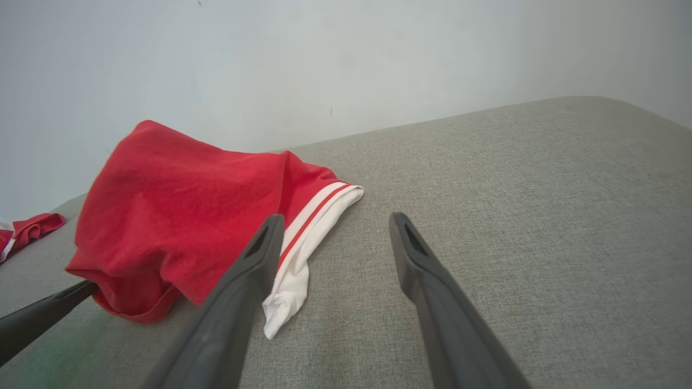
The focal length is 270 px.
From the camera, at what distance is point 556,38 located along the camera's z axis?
0.45 meters

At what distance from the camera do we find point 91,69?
0.51 metres

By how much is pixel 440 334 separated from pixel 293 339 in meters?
0.13

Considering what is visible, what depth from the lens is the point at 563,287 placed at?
0.515 feet

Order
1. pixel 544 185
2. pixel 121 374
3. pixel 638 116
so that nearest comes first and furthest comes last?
pixel 121 374
pixel 544 185
pixel 638 116

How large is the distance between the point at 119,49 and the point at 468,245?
26.83 inches

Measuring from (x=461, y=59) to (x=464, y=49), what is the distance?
16 mm

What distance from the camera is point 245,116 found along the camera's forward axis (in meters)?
0.55

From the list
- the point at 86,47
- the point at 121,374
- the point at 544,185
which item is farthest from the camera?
the point at 86,47

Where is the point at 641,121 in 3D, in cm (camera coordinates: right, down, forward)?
(34.1, -8.3, 28.9)

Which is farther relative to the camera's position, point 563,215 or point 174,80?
point 174,80

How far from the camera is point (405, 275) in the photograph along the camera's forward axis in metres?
0.09

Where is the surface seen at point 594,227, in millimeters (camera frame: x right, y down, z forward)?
(177, 25, 183)

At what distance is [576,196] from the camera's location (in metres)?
0.21

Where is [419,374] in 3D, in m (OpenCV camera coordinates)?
(0.039, 0.098, 0.140)

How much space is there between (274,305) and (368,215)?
10.7 centimetres

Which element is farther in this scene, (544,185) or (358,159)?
(358,159)

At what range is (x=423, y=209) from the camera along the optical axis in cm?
22.9

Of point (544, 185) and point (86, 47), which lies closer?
point (544, 185)

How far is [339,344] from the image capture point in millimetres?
159

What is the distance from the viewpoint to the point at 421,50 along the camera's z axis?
474mm

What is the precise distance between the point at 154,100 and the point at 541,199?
67.8 centimetres

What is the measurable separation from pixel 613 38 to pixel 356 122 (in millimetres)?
483
